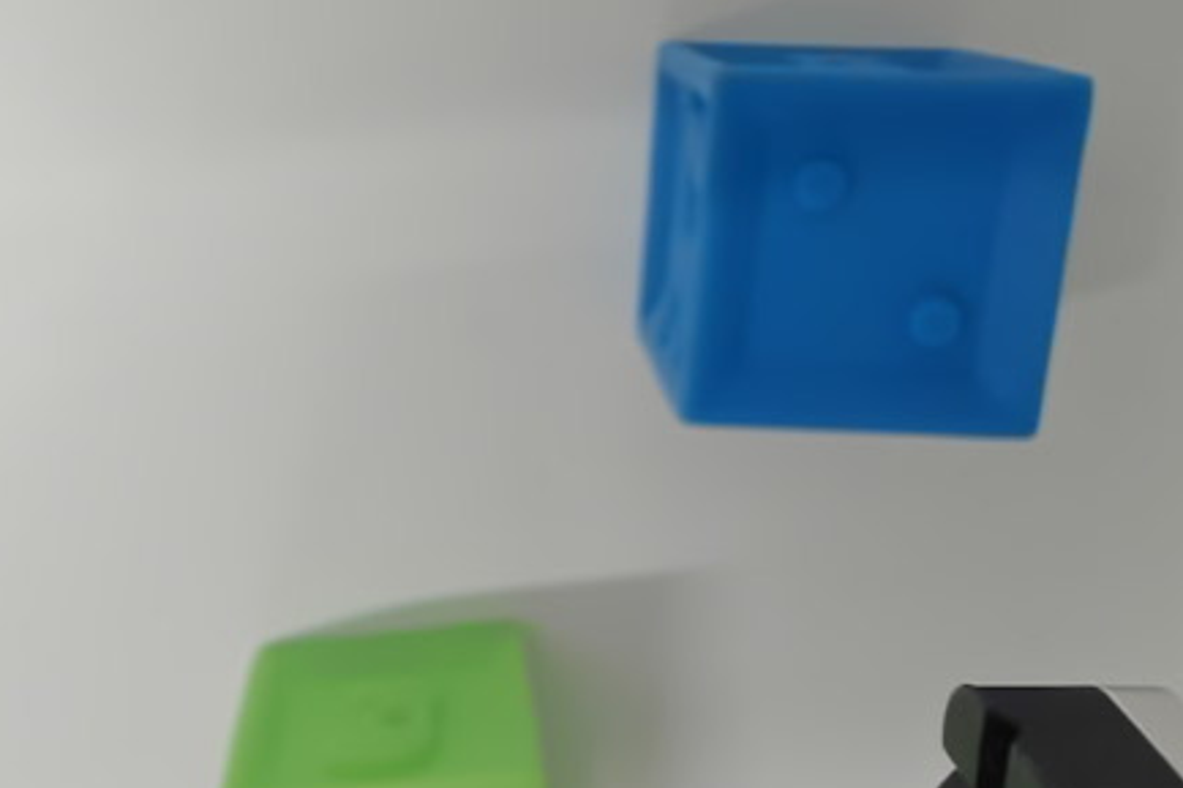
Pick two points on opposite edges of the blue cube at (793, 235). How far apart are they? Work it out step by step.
Actual size ≈ 6.9 cm
Opposite edges: (648, 229), (1064, 247)
Size in pixels = √((1064 − 648)² + (247 − 229)²) = 416 px
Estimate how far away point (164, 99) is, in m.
0.248
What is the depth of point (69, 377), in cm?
26.1
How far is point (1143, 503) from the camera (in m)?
0.266
